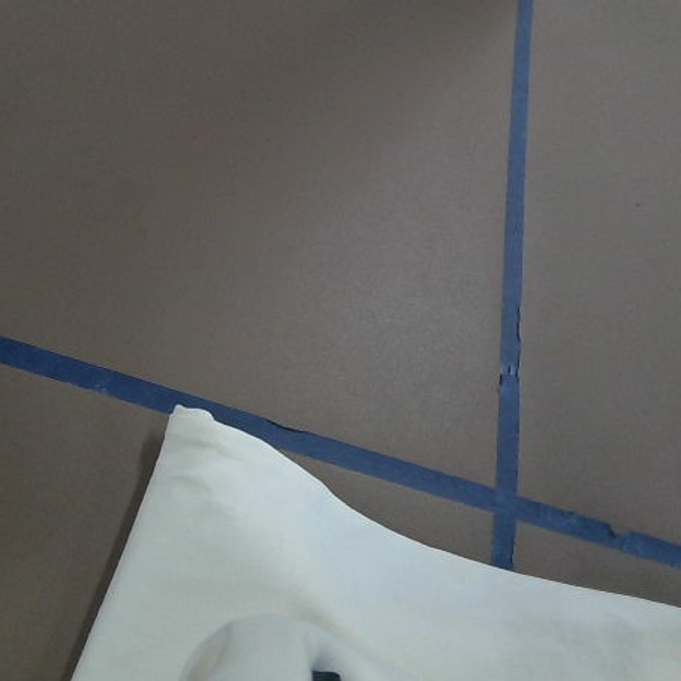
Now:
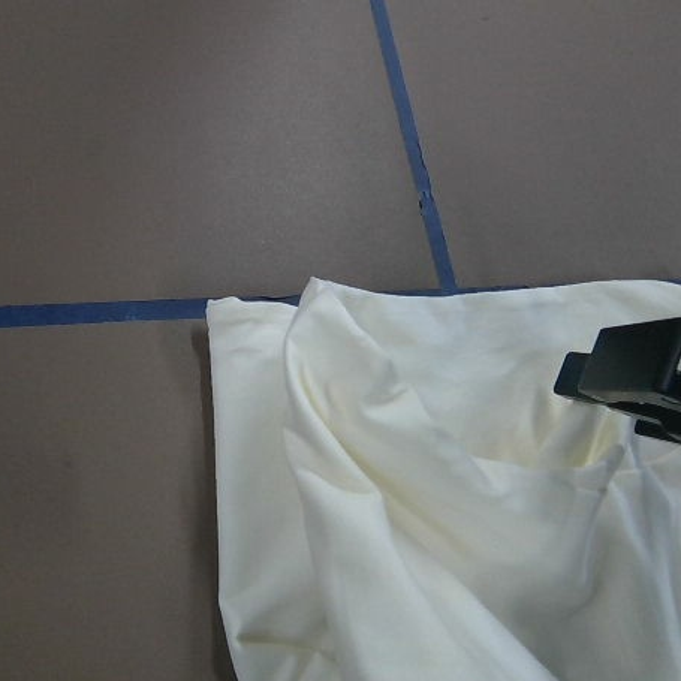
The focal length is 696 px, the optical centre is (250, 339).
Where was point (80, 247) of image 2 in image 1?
[78, 290]
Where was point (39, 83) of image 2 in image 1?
[114, 112]
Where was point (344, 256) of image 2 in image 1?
[386, 407]
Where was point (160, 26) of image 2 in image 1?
[268, 99]
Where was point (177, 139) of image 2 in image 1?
[238, 215]
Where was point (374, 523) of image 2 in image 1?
out of view
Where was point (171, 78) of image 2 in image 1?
[258, 152]
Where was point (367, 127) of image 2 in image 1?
[463, 273]
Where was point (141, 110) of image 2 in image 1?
[211, 172]
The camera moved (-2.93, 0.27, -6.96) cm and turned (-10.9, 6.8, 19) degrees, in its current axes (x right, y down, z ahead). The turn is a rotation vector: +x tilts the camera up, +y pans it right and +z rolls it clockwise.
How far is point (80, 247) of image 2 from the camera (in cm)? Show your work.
Match in image 1: (78, 290)
Lens distortion: small
With the camera's turn undone = (78, 290) rotated by (10.9, -6.8, -19) degrees = (-47, 229)
Parallax in x = -47 - 80 = -127 px
Pixels from centre = -47 - 250 = -297 px
Depth = (focal length * move right - pixels from centre * move ahead) / parallax = (696 * (-2.93) - (-297) * (-6.96)) / (-127) = (-2039.28 - 2067.12) / (-127) = -4106.4 / (-127) = 32.3 cm
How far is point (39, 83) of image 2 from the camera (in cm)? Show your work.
Match in image 1: (114, 112)
Lens distortion: small
With the camera's turn undone = (114, 112) rotated by (10.9, -6.8, -19) degrees = (-87, 24)
Parallax in x = -87 - 39 = -126 px
Pixels from centre = -87 - 250 = -337 px
Depth = (focal length * move right - pixels from centre * move ahead) / parallax = (696 * (-2.93) - (-337) * (-6.96)) / (-126) = (-2039.28 - 2345.52) / (-126) = -4384.8 / (-126) = 34.8 cm
